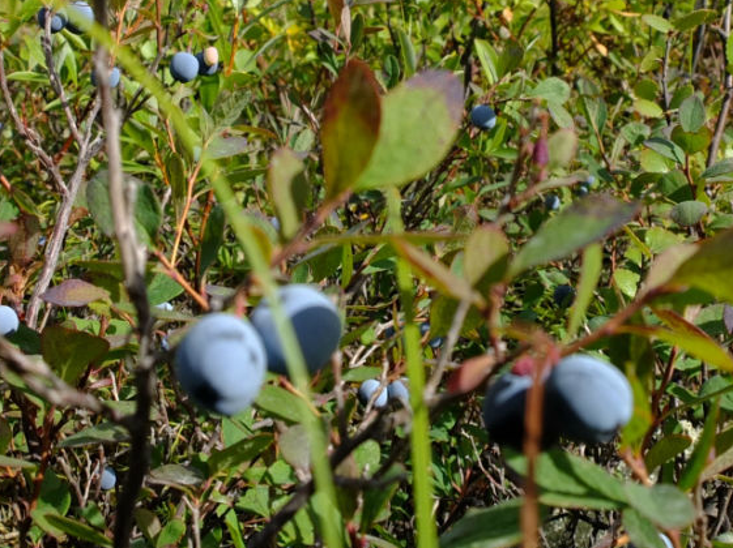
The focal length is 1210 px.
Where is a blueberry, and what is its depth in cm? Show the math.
Location: (221, 364)
Edge pixels: (212, 313), (233, 414)
Apparent size = sqrt((233 - 212)**2 + (414 - 313)**2) = 103 px
True size ~ 1.1 cm
Depth = focal length * true size / apparent size = 1210 * 1.1 / 103 = 12.9 cm
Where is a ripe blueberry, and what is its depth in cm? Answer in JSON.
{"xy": [588, 399], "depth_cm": 12.8}
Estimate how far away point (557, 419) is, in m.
0.131
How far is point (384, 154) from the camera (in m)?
0.139
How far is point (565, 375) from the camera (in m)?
0.130
